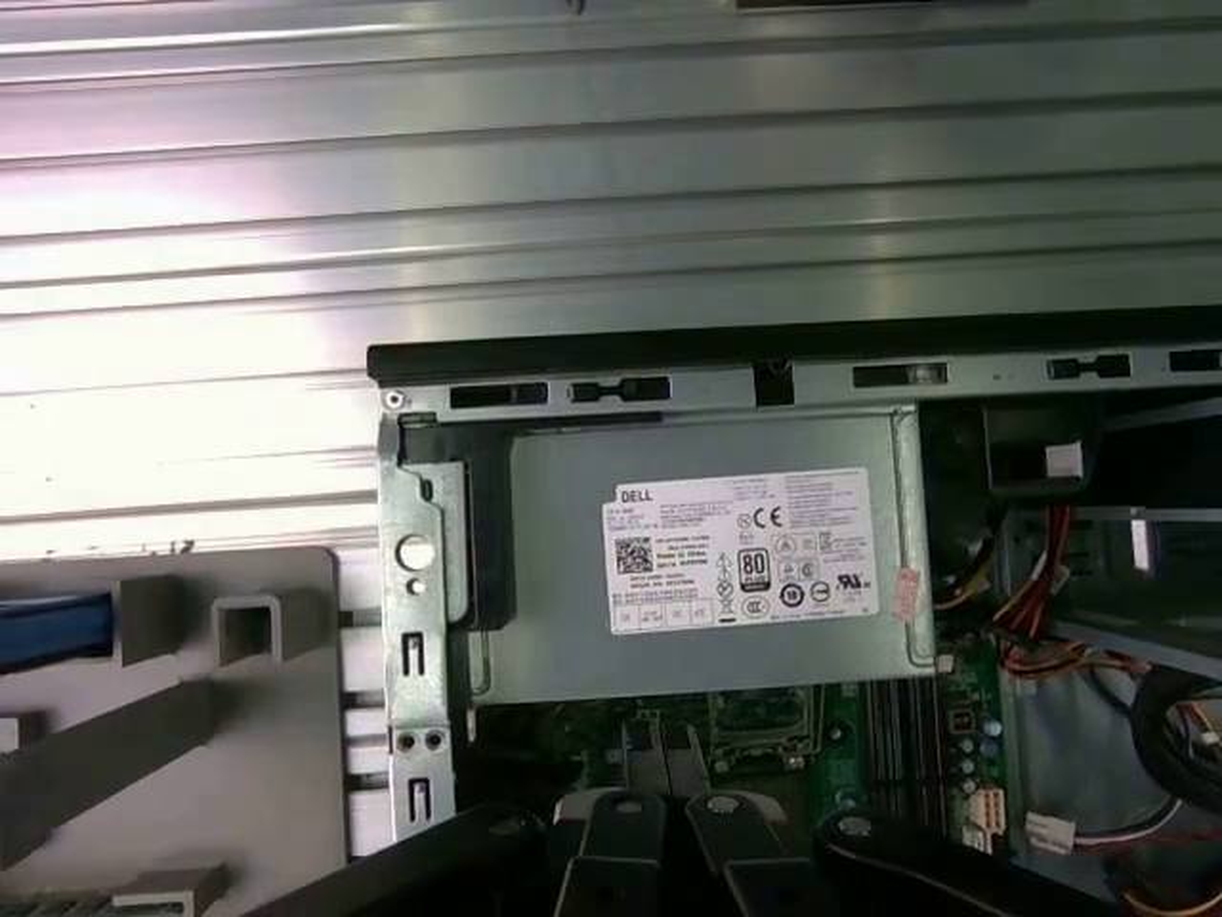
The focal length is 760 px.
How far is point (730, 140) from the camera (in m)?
0.387
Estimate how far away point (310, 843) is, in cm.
35.7
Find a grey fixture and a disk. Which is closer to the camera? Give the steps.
Grey fixture: pixel (287, 803), depth ≈ 35.8 cm
Disk: pixel (46, 631), depth ≈ 29.0 cm
Depths: 29.0 < 35.8
Answer: disk
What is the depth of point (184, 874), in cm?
34.6
